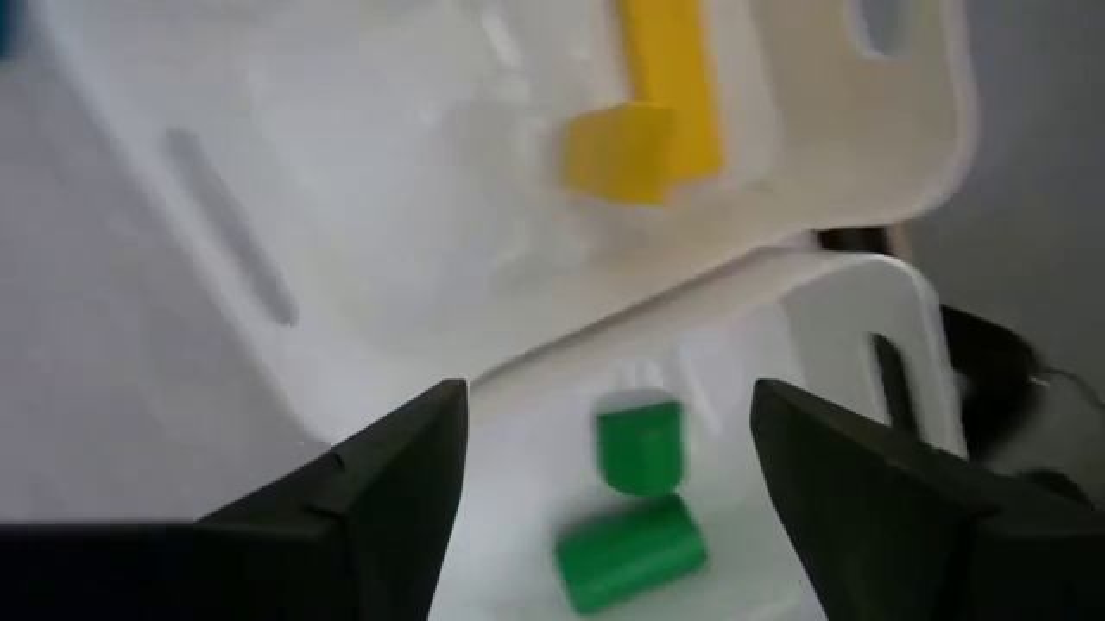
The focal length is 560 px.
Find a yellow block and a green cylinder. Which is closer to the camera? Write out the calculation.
Yellow block: pixel (684, 66), depth ≈ 19.7 cm
Green cylinder: pixel (639, 549), depth ≈ 23.9 cm
Compare the depths: 19.7 < 23.9
Answer: yellow block
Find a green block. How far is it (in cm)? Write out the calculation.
Pixel: (643, 430)
Endpoints: (638, 407), (642, 495)
Span in pixels = sqrt((642 - 638)^2 + (495 - 407)^2) = 88 px
Physical span ≈ 3.7 cm
Distance from the camera = focal length * physical span / span in pixels = 560 * 3.7 / 88 = 23.5 cm
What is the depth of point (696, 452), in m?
0.26
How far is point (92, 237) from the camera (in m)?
0.20
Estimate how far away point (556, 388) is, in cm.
15.3
